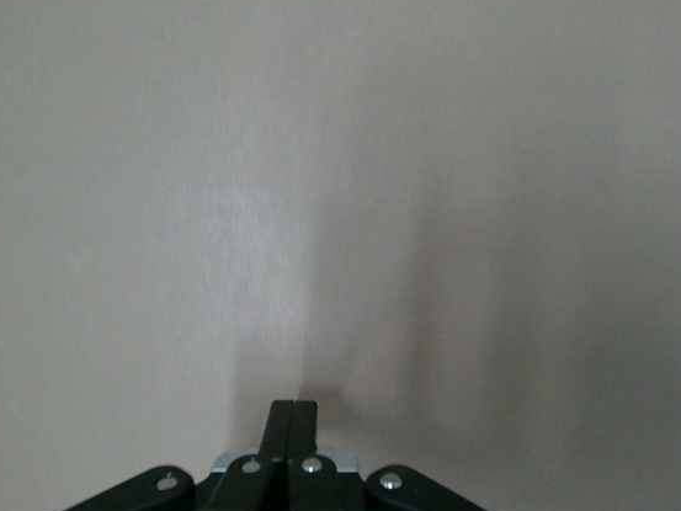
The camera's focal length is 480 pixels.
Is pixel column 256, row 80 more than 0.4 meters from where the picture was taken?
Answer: No
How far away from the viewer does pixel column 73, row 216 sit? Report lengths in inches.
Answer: 6.9 inches
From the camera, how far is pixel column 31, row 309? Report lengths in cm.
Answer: 17.7 centimeters
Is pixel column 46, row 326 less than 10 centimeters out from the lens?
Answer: No
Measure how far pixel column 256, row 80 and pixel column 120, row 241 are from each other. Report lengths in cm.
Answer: 7.8 centimeters
